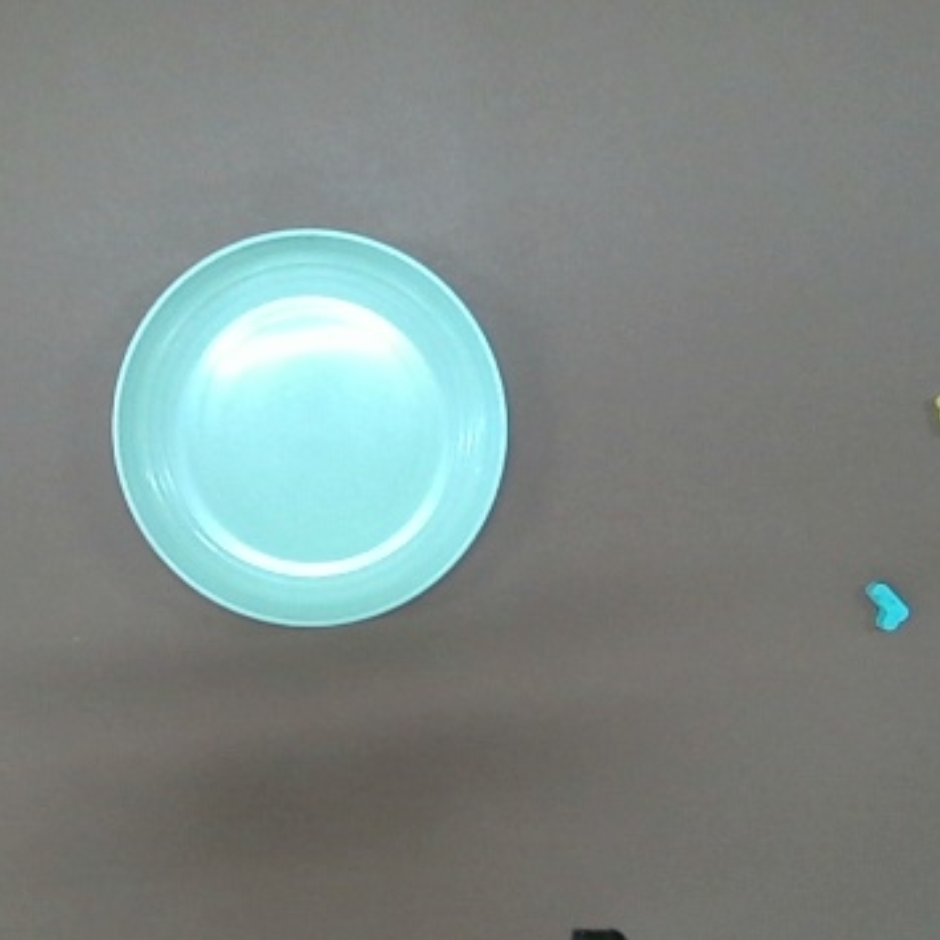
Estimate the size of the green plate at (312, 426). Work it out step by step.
Actual size ≈ 19.7 cm
Opposite edges: (309, 232), (309, 625)
Size in pixels = 625 − 232 = 393 px
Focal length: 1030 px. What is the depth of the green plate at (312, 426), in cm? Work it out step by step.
Depth = focal length × actual size ÷ size in pixels = 1030 × 19.7 ÷ 393 = 51.6 cm
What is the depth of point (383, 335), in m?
0.53
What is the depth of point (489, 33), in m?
0.51
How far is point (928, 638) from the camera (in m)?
0.56
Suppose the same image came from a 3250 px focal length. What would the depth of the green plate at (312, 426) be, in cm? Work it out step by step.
Depth = focal length × actual size ÷ size in pixels = 3250 × 19.7 ÷ 393 = 162.9 cm
